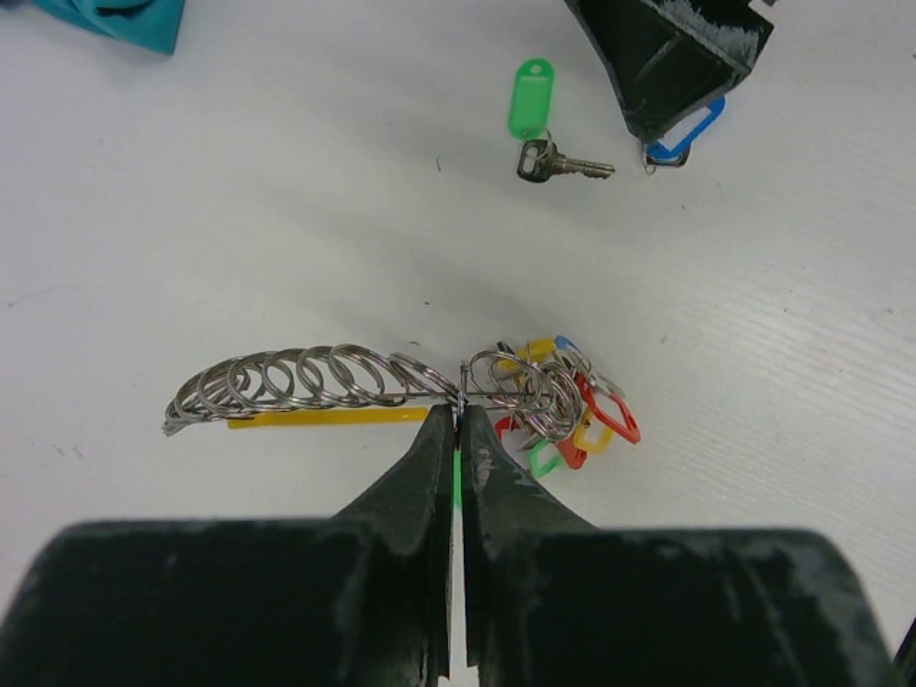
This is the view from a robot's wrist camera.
the green-tagged key near <530, 110> span across (cm): 2
